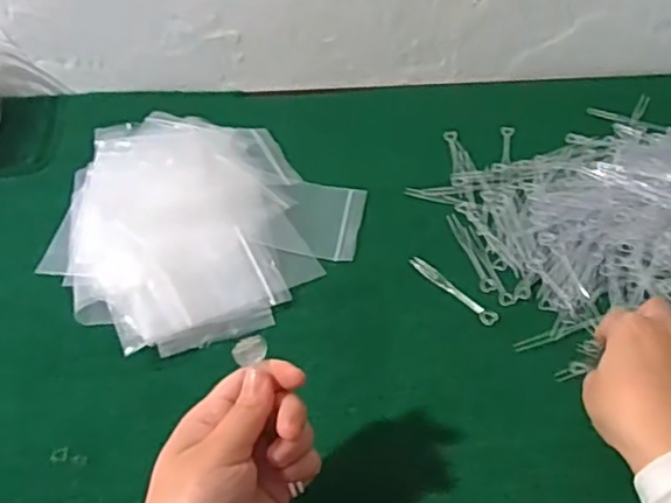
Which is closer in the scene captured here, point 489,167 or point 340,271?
point 340,271

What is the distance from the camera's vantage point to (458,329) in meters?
0.481

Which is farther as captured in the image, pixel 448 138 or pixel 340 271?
pixel 448 138

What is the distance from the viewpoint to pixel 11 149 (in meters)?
0.665

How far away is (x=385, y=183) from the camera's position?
591 millimetres

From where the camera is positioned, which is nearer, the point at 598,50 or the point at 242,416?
the point at 242,416

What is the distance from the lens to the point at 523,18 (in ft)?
2.118

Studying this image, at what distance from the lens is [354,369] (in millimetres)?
467

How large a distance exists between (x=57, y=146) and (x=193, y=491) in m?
0.437

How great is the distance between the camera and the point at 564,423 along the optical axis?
16.42 inches

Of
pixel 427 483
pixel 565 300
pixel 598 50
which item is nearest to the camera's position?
pixel 427 483

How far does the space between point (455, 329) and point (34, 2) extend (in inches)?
18.10

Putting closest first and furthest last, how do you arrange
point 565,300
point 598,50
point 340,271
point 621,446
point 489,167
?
point 621,446
point 565,300
point 340,271
point 489,167
point 598,50

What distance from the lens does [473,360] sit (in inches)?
18.11

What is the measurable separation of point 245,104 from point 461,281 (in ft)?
0.984

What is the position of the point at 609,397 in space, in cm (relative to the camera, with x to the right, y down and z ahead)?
(15.6, 8.2, 35.9)

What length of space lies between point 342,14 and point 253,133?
0.455 ft

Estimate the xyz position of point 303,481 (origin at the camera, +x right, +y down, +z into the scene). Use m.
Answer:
(-0.017, 0.128, 0.368)

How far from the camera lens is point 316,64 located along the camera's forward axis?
0.694m

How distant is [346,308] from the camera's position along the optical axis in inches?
19.98

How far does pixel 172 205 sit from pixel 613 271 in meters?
0.342

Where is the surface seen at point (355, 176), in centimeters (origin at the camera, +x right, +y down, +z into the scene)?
(2.0, -6.2, 59.9)

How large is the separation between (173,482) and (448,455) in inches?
6.71
